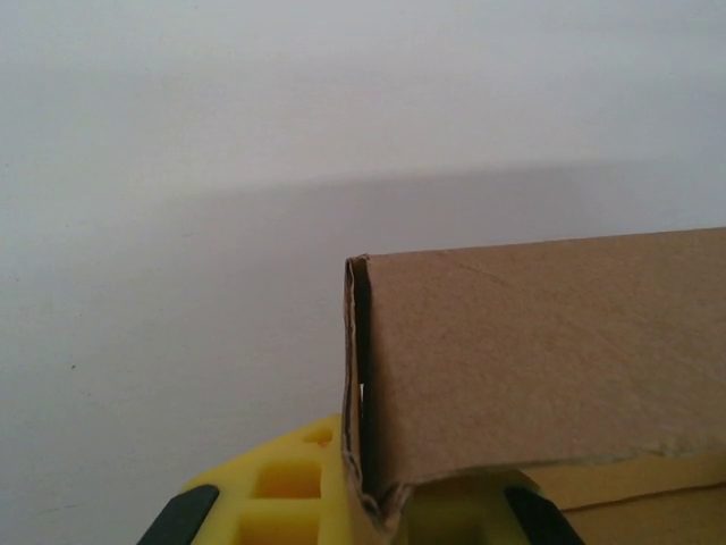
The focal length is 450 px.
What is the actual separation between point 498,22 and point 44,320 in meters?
0.256

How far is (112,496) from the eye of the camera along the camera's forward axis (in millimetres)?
136

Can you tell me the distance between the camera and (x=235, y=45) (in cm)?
20.3

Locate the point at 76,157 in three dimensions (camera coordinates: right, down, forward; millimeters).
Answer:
(-110, -45, 171)

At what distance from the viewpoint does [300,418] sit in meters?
0.154

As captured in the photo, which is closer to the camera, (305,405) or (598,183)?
(305,405)

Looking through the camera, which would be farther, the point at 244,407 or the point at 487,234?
the point at 487,234

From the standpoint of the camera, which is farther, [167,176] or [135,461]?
[167,176]

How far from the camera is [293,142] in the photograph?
0.627 feet

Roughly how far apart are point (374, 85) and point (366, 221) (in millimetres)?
72

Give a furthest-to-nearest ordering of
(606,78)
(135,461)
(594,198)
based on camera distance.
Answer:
(606,78), (594,198), (135,461)

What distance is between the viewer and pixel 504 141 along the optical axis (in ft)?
0.701

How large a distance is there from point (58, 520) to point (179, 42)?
189 millimetres

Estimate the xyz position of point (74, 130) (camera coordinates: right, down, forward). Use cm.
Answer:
(-11.3, -5.6, 17.4)

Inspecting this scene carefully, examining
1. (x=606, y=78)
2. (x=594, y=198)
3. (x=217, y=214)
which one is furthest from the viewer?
(x=606, y=78)

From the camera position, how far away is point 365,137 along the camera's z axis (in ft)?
0.653

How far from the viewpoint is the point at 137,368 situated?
0.150 m

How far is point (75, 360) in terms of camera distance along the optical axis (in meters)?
0.147

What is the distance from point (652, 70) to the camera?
0.252 m

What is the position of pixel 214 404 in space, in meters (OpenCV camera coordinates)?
(-0.049, 0.045, 0.150)

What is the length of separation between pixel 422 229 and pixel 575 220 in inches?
3.00

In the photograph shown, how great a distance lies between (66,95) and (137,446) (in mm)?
141

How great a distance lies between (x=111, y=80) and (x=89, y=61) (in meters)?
0.013
